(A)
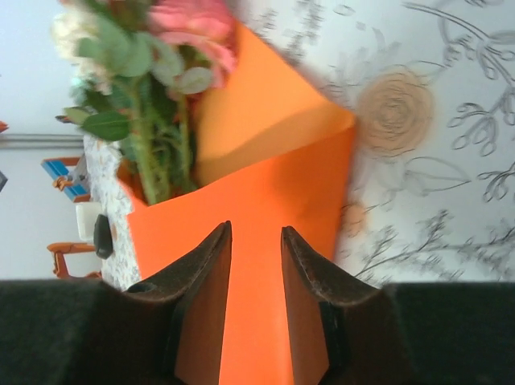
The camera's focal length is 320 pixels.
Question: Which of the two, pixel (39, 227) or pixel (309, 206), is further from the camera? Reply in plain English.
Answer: I think pixel (39, 227).

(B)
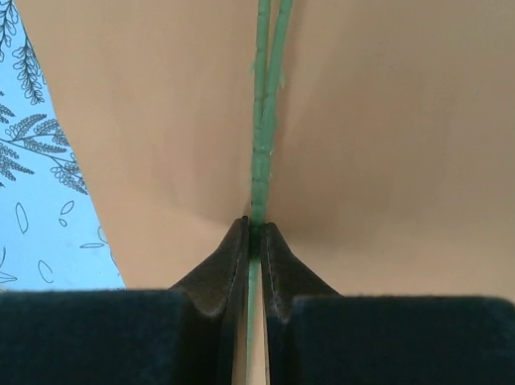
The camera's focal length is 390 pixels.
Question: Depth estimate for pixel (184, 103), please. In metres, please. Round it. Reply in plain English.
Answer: Looks like 0.14 meters.

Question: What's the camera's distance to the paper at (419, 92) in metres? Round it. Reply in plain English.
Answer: It's 0.13 meters away.

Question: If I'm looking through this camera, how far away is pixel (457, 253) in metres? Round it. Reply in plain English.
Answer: About 0.15 meters from the camera.

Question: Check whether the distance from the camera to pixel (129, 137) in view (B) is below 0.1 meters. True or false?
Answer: False.

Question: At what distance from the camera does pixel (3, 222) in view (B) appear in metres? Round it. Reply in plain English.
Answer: It's about 0.16 meters away.

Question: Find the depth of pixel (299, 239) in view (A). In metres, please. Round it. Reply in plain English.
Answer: Around 0.12 meters.

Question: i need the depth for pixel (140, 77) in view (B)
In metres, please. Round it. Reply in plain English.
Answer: Approximately 0.14 meters.

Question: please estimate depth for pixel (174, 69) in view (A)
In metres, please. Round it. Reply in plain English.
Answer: Depth: 0.23 meters.

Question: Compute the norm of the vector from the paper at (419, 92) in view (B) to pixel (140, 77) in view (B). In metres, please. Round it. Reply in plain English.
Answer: Roughly 0.10 meters.

